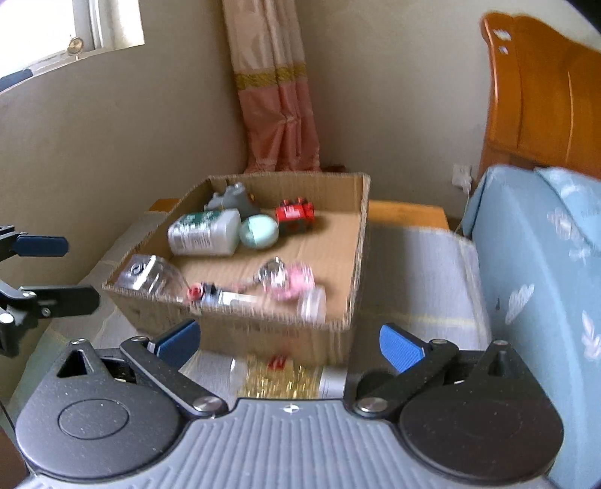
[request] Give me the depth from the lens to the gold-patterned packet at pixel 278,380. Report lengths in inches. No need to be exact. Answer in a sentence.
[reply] The camera is separated from the gold-patterned packet at pixel 278,380 by 9 in.
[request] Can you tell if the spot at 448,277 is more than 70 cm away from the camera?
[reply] Nope.
